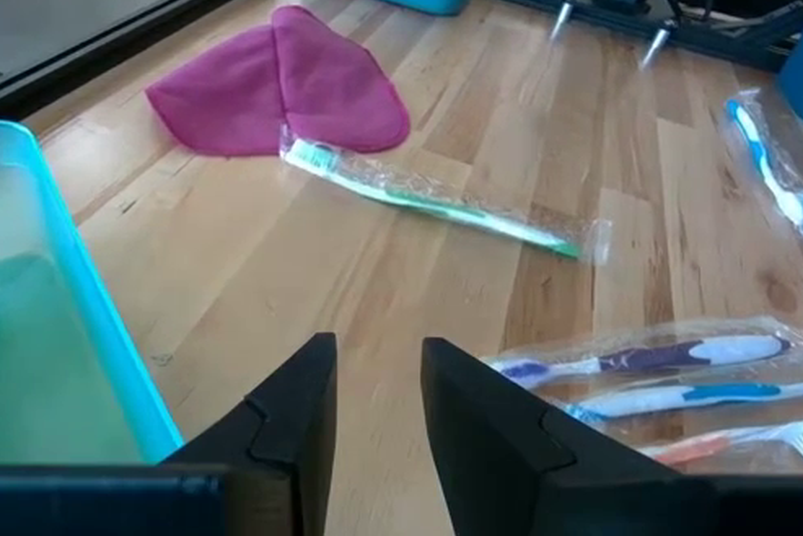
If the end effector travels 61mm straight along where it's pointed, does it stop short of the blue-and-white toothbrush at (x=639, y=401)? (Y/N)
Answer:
Y
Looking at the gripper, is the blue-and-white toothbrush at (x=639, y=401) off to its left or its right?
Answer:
Right
